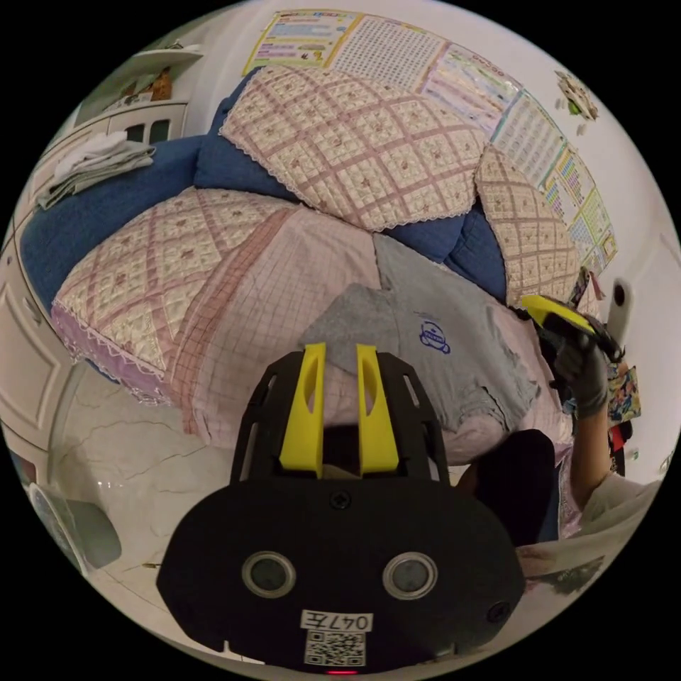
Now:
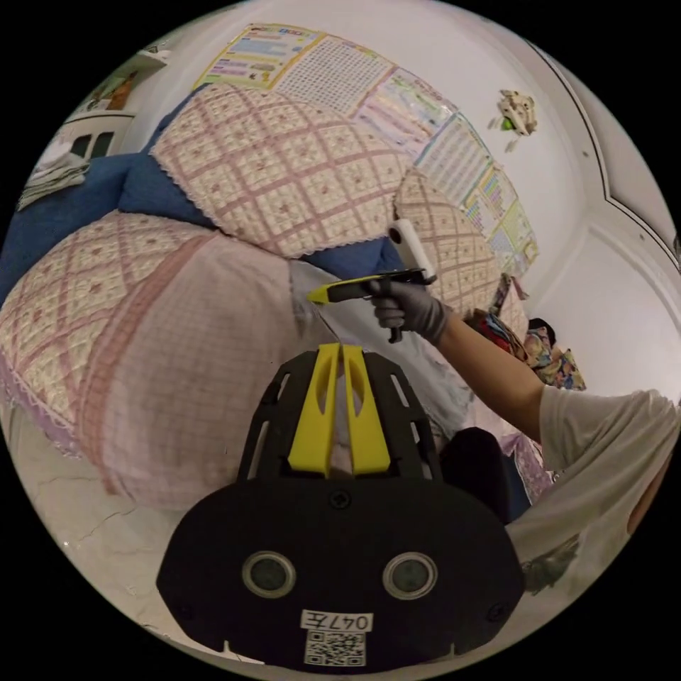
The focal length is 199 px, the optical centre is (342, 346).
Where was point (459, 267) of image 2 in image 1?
[540, 254]
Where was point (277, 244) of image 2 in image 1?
[360, 217]
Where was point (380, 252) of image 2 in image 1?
[461, 229]
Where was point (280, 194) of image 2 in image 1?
[361, 168]
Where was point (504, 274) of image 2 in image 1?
[583, 268]
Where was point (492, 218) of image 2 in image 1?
[572, 204]
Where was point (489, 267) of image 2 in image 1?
[569, 258]
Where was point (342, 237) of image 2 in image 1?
[424, 212]
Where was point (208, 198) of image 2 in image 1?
[289, 173]
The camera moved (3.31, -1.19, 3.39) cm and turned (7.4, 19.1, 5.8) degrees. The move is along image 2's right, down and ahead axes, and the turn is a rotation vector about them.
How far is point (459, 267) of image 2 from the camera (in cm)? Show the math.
Same point in image 1: (540, 254)
Lens distortion: too large to triangulate
Depth ~ 97.2 cm
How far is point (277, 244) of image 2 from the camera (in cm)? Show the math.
Same point in image 1: (360, 217)
Lens distortion: too large to triangulate
Depth ~ 62.0 cm
